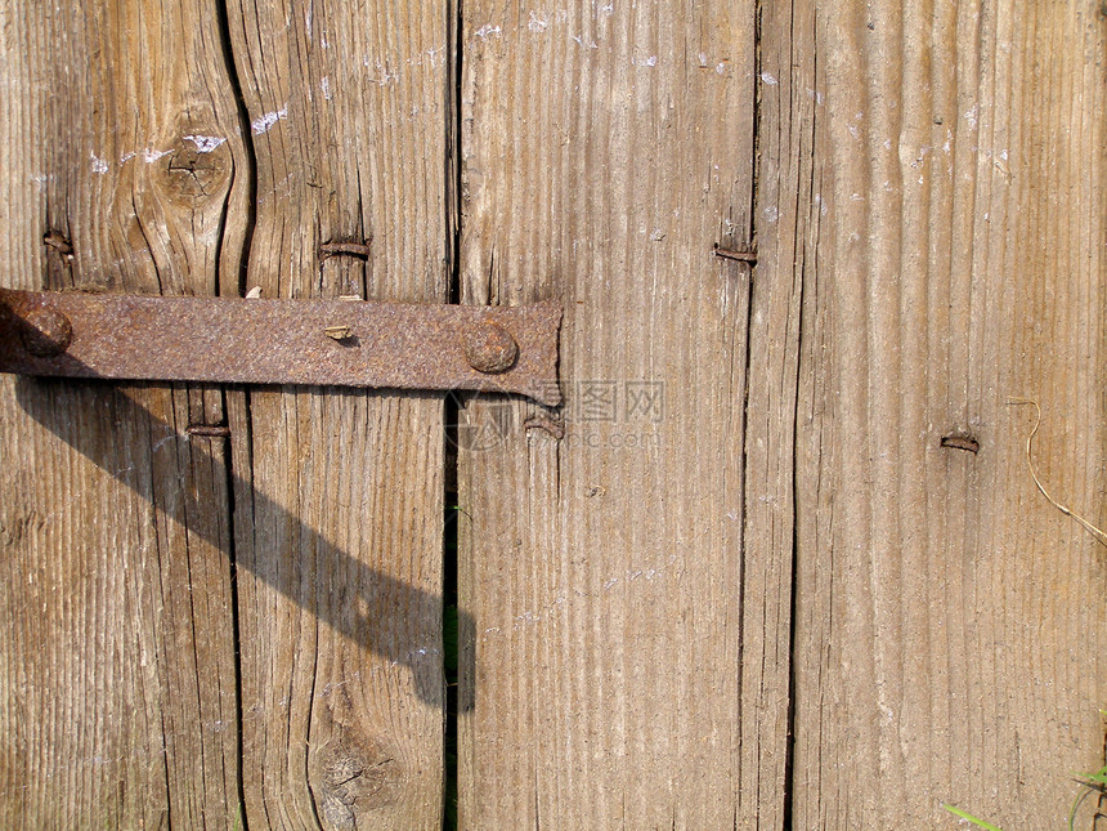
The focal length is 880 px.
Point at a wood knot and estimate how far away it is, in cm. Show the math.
Location: (355, 780)
Endpoints: (321, 811), (389, 750)
Size in the image = √((389 − 321)² + (811 − 750)²) = 91 px
Real size ≈ 4.2 cm
Distance from the camera = focal length × real size ÷ size in the image = 880 × 4.2 ÷ 91 = 40.6 cm
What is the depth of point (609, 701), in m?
0.401
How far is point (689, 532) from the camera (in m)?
0.392
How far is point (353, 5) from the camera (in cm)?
37.6
